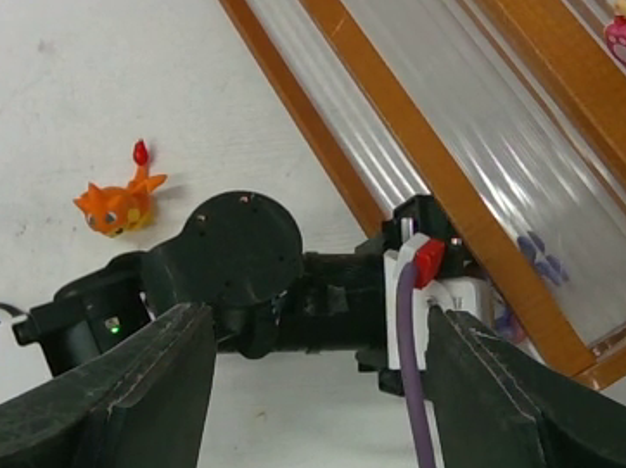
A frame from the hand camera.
Which of the image's two halves, right or left, should you print if you want the orange toy out of the print? -> right
Measuring the orange toy's sideways offset from the gripper along the camera's left-to-right axis, is it negative or positive? -> negative
